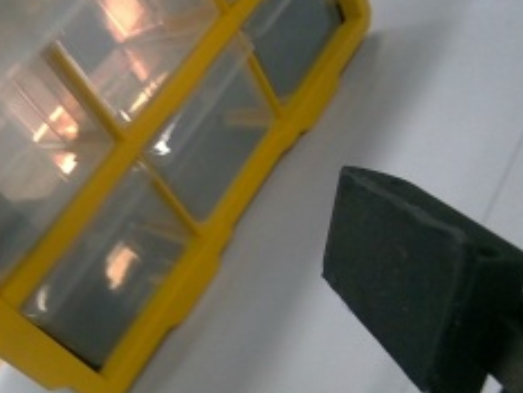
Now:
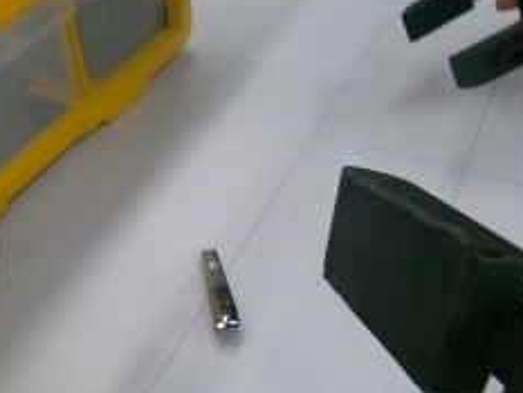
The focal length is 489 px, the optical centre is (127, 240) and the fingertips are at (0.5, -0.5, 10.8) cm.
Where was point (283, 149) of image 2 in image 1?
[514, 103]
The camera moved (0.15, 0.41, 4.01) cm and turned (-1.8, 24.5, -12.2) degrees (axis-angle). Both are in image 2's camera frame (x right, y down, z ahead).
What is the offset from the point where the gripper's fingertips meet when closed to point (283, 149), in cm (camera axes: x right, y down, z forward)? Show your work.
Match in image 1: (514, 103)
Lens distortion: small, but the shift is too small to rely on once the turn is undone
Estimated depth: about 33.2 cm
Right of the camera = (x - centre x) * depth / focal length = (283 - 127) * 33.2 / 489 = 10.6 cm
Down from the camera = (y - centre y) * depth / focal length = (149 - 240) * 33.2 / 489 = -6.2 cm
From the fingertips = (right, down, depth) - fingertips = (10.6, -6.2, 33.2) - (0.5, -0.5, 10.8) = (10.1, -5.7, 22.4) cm
Is that point where the fingertips would close? no
